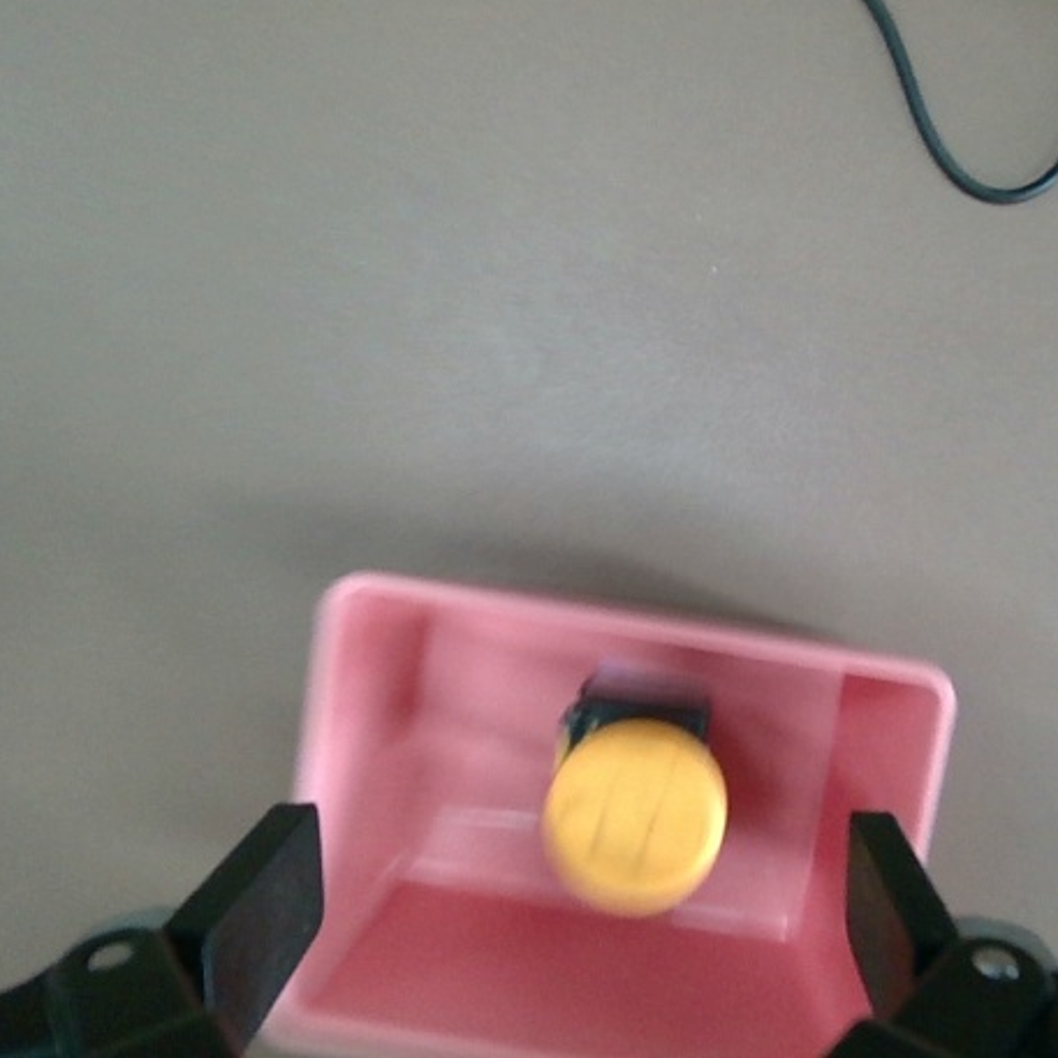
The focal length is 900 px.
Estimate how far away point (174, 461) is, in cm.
27.0
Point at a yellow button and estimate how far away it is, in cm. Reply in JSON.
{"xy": [635, 816], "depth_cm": 19.1}
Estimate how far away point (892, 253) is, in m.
0.267
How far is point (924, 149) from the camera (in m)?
0.265
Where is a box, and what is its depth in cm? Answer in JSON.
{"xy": [380, 714], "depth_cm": 23.7}
